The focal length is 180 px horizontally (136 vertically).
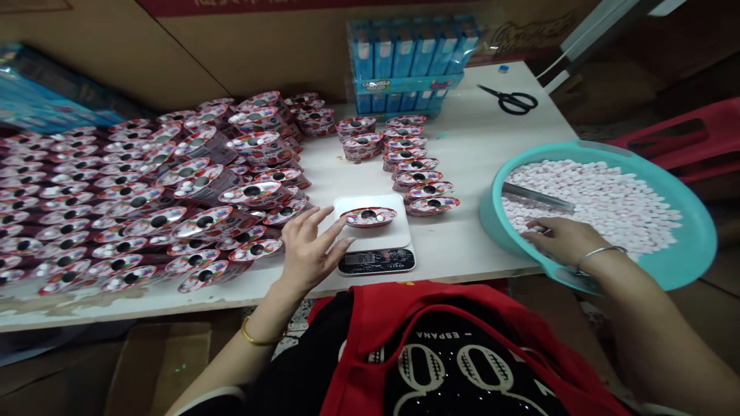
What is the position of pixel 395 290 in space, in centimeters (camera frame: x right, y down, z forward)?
(3.7, 14.3, 23.9)

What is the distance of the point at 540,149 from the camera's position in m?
0.310

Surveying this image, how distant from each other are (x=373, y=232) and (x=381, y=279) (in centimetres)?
12.1

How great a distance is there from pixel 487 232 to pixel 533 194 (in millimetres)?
124

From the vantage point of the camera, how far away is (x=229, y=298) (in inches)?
13.89

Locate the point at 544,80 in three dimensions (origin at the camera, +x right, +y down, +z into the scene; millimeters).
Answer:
(522, -499, 533)

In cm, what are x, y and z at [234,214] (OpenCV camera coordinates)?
(-20.0, 1.3, 27.1)

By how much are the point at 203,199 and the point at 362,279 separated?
0.334 meters

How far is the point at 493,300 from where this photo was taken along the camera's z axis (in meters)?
0.149

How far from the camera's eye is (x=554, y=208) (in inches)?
14.34

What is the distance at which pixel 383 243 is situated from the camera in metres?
0.341

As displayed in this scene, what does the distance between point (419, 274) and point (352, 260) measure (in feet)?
0.441

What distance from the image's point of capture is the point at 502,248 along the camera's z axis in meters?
0.361

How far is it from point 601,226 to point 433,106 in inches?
18.53

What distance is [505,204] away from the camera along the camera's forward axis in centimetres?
33.5

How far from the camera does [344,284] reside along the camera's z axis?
0.344 m

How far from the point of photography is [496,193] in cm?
28.7
